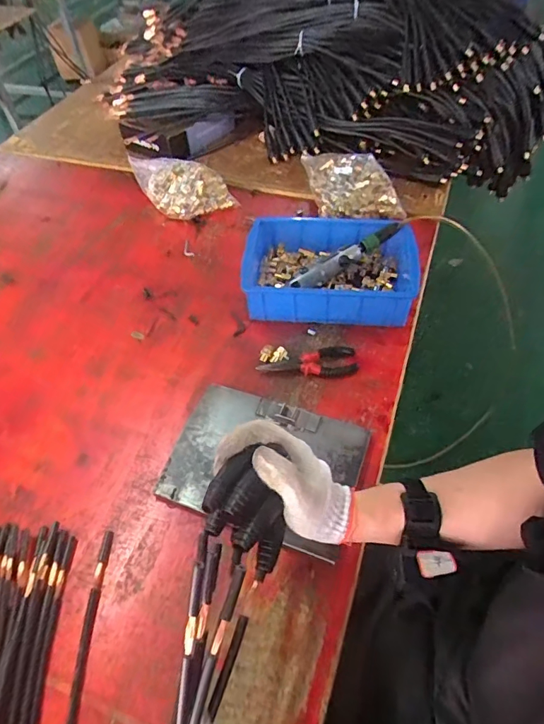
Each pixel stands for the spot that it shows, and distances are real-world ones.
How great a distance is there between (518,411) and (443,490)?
53.25 inches

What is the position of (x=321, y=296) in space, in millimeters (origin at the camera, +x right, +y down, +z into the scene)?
(81, -106, 748)

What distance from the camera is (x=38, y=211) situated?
106.2 centimetres

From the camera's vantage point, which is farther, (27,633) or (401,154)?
(401,154)

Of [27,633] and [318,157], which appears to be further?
[318,157]

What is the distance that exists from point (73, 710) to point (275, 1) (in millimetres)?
1389

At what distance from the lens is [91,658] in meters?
0.509

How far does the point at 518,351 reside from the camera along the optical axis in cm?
166.0

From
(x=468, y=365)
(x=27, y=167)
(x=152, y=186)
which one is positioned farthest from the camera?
(x=468, y=365)

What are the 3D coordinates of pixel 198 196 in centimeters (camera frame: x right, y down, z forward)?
(-16.2, -36.4, 100.9)

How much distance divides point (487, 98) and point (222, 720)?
1.212m

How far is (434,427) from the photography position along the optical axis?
1487mm

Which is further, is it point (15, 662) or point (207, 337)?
point (207, 337)

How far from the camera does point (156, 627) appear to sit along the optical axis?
0.532 meters

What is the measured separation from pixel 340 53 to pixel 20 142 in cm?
88.2

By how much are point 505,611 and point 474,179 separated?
42.30 inches

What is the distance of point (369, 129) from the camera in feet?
3.645

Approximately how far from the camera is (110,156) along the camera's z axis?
3.977 feet

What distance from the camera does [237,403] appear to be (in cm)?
69.7

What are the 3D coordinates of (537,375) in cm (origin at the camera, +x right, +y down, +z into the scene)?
(94.4, 4.9, 163.6)

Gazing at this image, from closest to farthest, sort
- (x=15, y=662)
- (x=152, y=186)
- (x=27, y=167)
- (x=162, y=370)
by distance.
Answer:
1. (x=15, y=662)
2. (x=162, y=370)
3. (x=152, y=186)
4. (x=27, y=167)

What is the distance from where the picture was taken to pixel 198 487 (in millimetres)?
620

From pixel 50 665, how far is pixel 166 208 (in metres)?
0.845
